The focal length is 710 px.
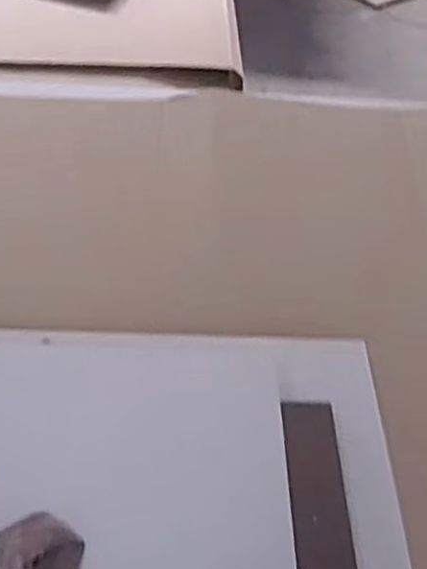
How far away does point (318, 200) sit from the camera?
0.866 m

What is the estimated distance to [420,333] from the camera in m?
0.822

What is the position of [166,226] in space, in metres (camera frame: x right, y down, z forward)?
(-0.061, -0.073, 0.900)

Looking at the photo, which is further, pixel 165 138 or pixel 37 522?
pixel 165 138

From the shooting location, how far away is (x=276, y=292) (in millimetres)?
874

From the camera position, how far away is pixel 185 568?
607 millimetres

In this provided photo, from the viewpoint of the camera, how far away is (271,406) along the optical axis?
69.2 cm

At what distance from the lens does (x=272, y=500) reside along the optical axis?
0.634 m

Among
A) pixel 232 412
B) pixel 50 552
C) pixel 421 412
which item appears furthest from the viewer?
pixel 421 412

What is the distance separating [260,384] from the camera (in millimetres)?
705

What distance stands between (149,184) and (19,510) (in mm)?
431

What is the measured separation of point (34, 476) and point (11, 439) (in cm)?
4.4

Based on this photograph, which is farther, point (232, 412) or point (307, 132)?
point (307, 132)

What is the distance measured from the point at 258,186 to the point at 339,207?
10.2 centimetres

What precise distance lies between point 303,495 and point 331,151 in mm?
418

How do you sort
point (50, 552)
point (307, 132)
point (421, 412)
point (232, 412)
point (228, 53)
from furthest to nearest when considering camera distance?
point (228, 53), point (307, 132), point (421, 412), point (232, 412), point (50, 552)

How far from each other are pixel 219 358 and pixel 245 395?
5.1 cm

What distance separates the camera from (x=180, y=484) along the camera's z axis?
0.664 m

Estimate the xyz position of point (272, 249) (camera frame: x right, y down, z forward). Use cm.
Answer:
(7.0, -4.2, 87.9)

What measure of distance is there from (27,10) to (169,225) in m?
0.686

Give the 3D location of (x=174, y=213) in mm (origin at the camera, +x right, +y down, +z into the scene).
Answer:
(-52, -90, 903)

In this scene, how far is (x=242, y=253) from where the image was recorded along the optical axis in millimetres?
888

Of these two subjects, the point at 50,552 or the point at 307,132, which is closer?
the point at 50,552
